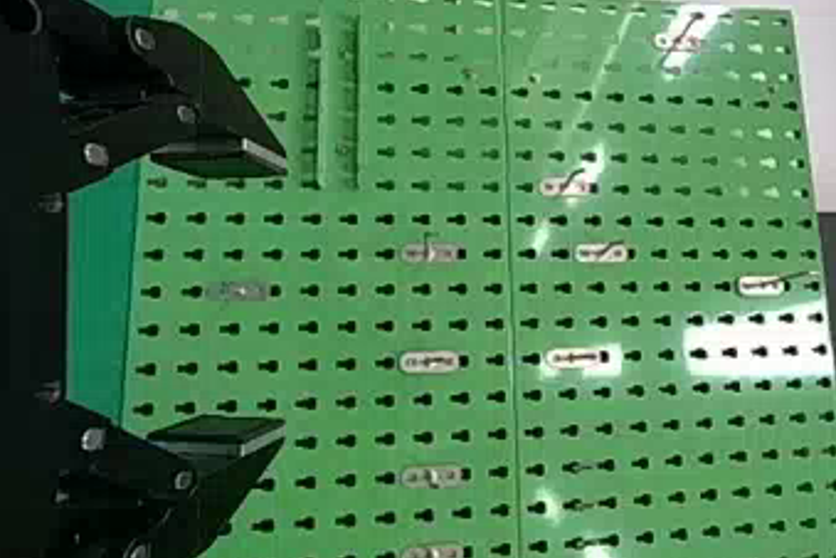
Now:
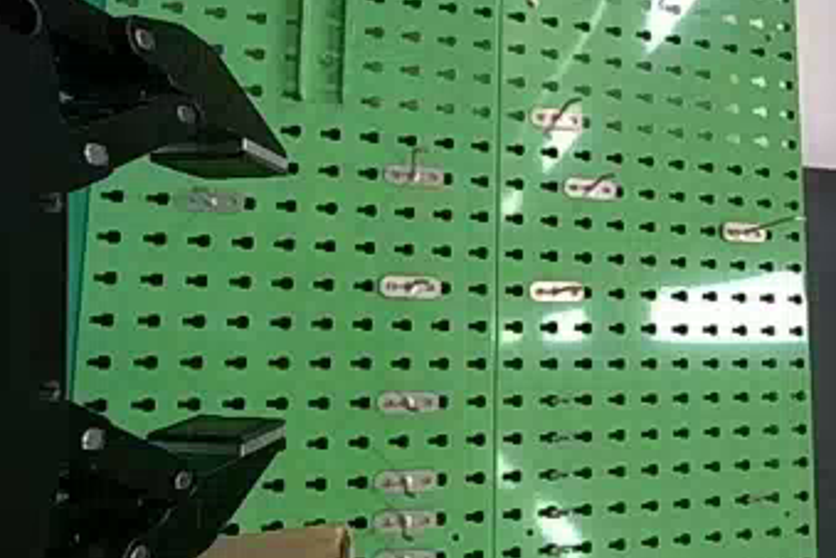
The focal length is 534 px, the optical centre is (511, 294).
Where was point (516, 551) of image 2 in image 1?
out of view
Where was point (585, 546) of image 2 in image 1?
out of view
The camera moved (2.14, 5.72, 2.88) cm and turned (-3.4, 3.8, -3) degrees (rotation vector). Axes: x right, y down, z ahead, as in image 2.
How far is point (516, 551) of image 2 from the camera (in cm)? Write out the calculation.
Same point in image 1: out of view, so can't triangulate
Depth ≈ 79.2 cm
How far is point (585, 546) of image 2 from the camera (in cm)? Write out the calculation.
Same point in image 1: out of view, so can't triangulate
Depth ≈ 81.4 cm
